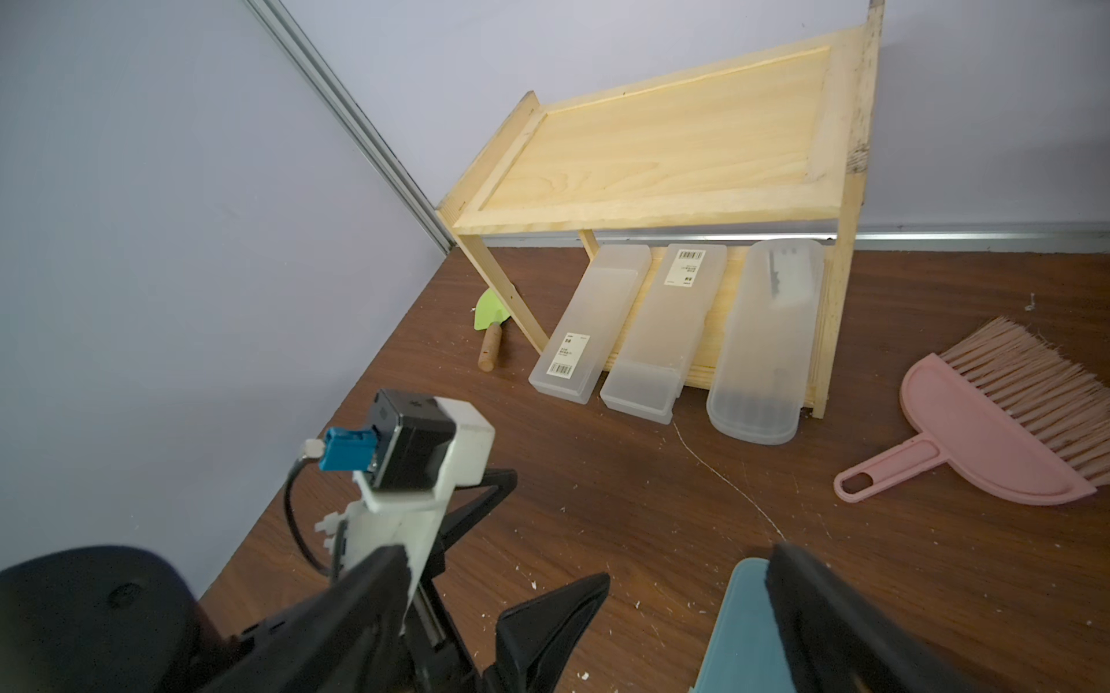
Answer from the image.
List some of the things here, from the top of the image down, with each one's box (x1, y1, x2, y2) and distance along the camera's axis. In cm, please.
1. wooden shelf rack: [438, 0, 884, 417]; 24.0 cm
2. clear plastic container: [706, 239, 824, 445]; 34.4 cm
3. clear plastic container: [600, 244, 727, 424]; 39.7 cm
4. clear plastic container: [529, 245, 651, 404]; 45.1 cm
5. green hand trowel: [474, 289, 510, 372]; 64.4 cm
6. light blue plastic object: [693, 558, 796, 693]; 27.1 cm

